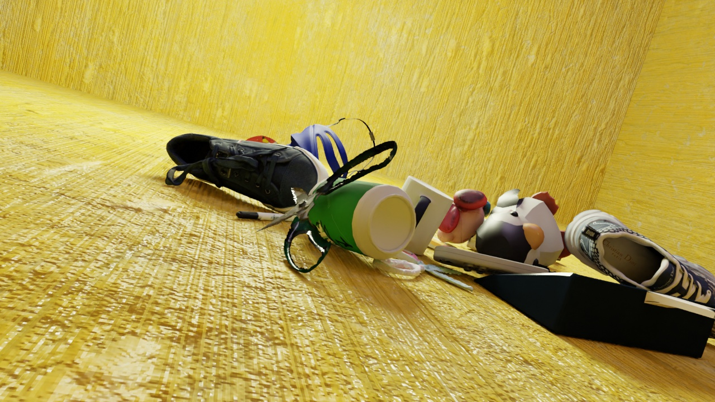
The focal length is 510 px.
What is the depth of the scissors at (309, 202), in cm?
58.3
